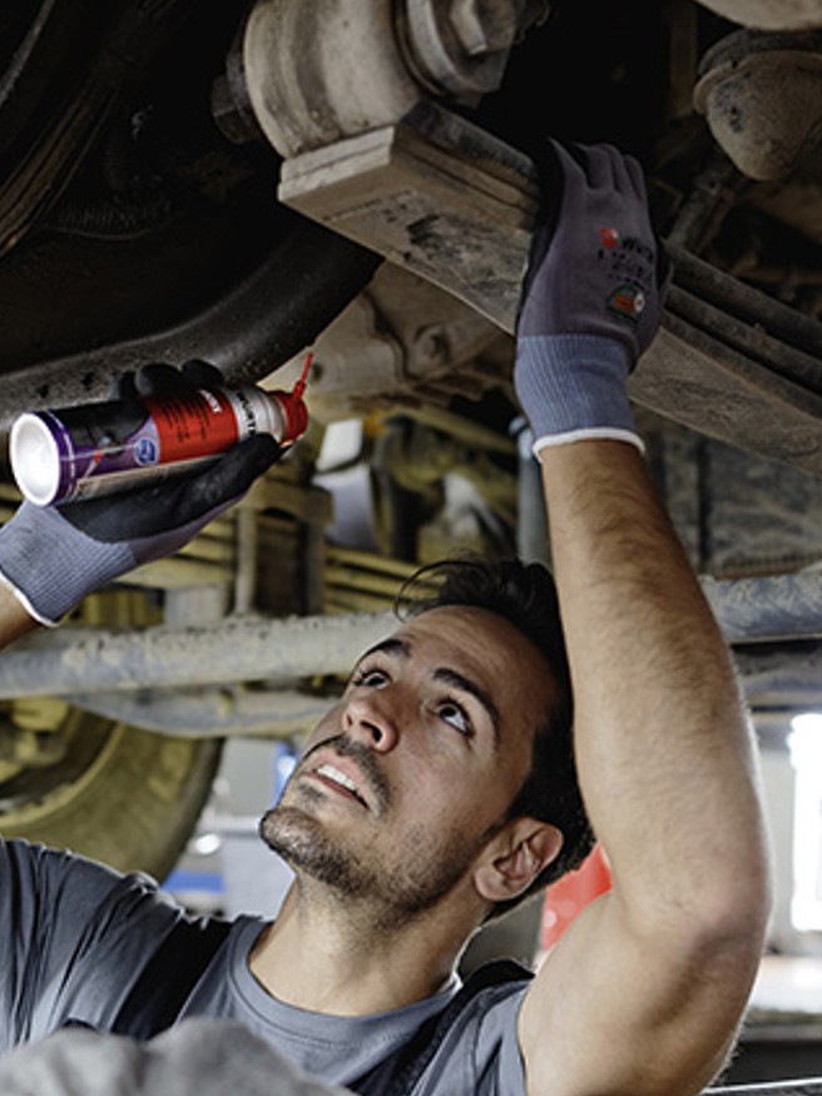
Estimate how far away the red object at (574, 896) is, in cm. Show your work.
Opposite edges: (600, 848), (541, 960)
Actual size ≈ 31.7 cm
Apparent size = √((600 − 541)² + (960 − 848)²) = 127 px
Focal length ≈ 1700 px
Distance from the camera = focal length × actual size / apparent size = 1700 × 31.7 / 127 = 424.3 cm
